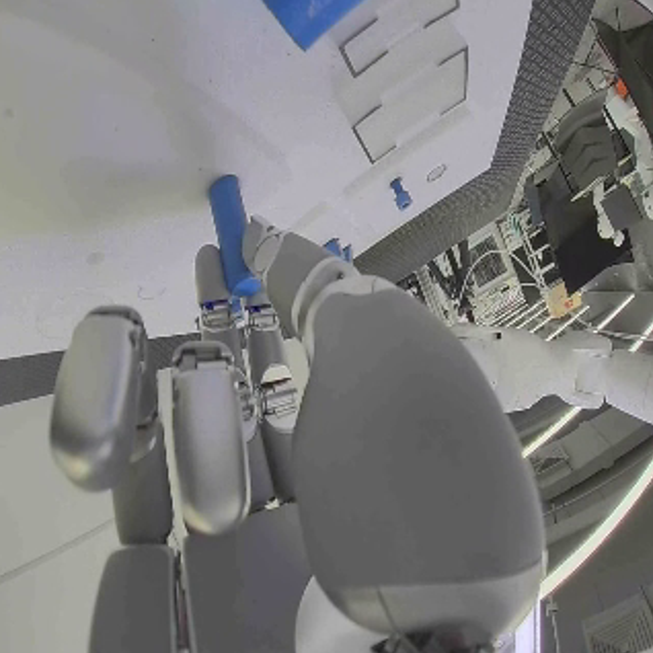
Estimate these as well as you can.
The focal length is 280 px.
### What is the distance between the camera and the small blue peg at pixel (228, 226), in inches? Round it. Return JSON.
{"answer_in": 5}

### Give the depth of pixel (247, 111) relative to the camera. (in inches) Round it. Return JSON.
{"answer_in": 4}

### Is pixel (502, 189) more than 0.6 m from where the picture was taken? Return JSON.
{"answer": false}

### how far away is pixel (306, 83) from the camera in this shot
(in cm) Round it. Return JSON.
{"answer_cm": 11}

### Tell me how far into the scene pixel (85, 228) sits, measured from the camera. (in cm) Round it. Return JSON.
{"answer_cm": 11}

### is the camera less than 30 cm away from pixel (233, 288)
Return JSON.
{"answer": true}

